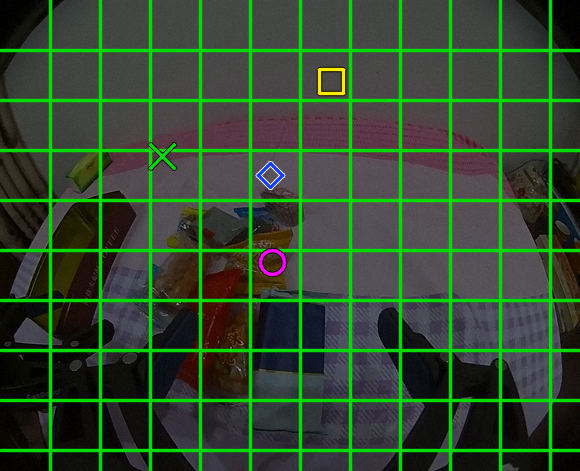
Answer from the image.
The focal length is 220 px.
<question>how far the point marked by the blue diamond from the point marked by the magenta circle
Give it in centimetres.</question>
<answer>16.1 centimeters</answer>
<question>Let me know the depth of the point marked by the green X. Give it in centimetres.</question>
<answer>40.8 centimeters</answer>
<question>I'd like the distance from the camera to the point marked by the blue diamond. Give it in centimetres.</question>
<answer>31.3 centimeters</answer>
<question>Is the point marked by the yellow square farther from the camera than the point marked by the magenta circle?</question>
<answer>Yes</answer>
